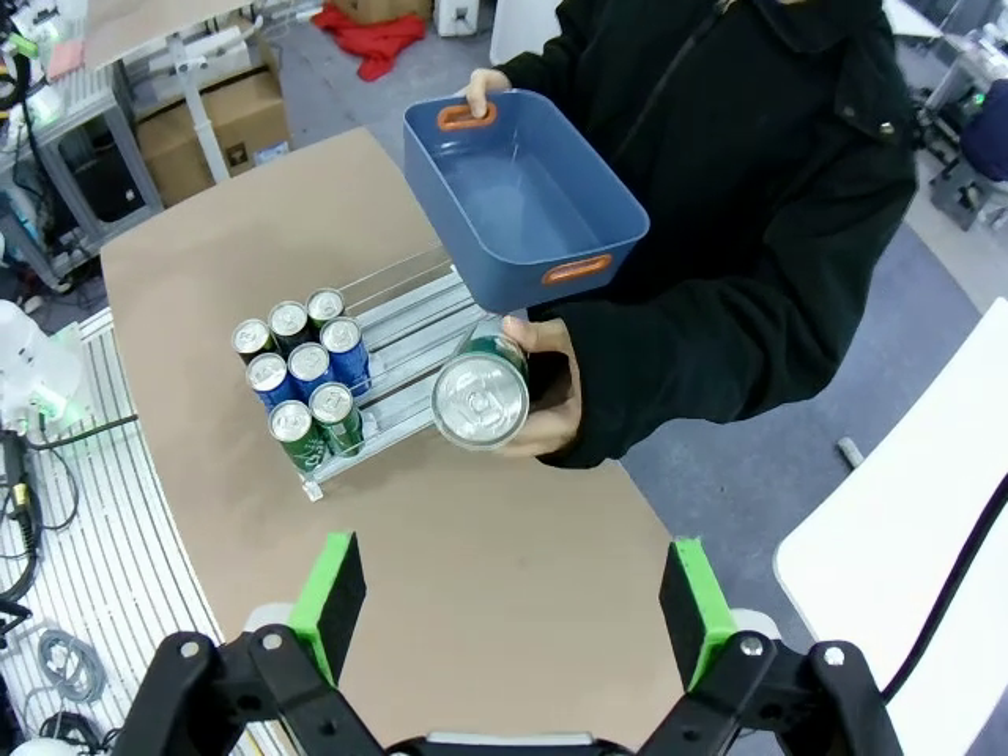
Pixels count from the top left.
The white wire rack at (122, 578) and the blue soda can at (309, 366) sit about 21.2 inches from each other.
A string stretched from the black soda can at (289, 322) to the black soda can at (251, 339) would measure 2.2 inches.
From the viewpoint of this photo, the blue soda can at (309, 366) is 26.0 inches away.
